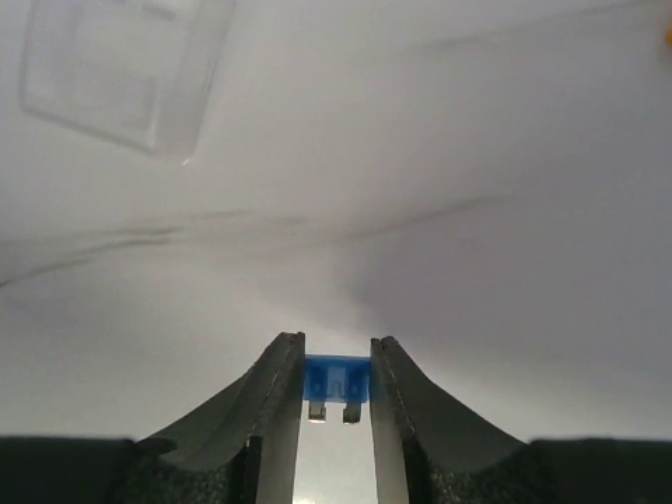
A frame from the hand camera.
1. What is the distance between the camera and the point at column 315, row 60 in cm? Number only.
17.2
2. Does the point at column 626, row 17 fall at a range of less than 36 cm from the camera? (Y/N)
Y
3. In this picture, how far from the camera is the point at column 473, row 289 in cm? Number only.
16.9
